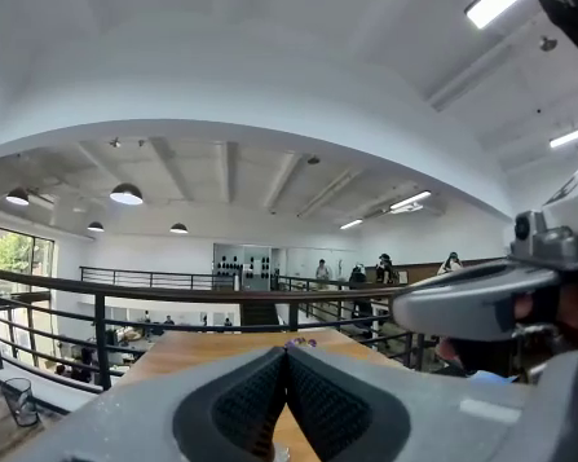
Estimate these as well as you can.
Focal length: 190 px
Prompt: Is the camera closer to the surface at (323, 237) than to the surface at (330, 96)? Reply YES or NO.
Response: NO.

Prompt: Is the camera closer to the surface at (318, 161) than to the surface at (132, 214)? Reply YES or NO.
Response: YES.

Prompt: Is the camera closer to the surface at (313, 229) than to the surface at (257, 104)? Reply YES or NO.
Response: NO.

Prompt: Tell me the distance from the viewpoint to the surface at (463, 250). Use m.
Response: 3.82m.

